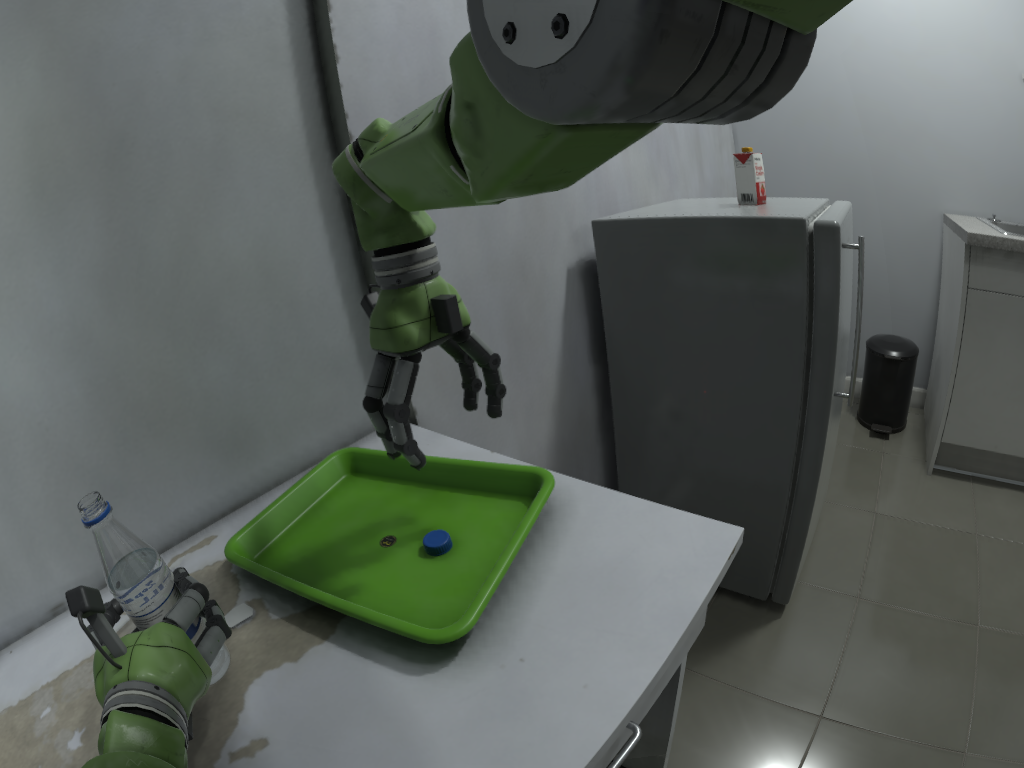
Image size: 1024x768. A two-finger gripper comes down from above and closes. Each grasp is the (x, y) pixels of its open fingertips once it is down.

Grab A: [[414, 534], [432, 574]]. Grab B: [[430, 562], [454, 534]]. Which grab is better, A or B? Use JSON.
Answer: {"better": "B", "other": "slips"}

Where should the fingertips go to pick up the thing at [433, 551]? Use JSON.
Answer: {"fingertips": [[416, 554], [461, 539]]}

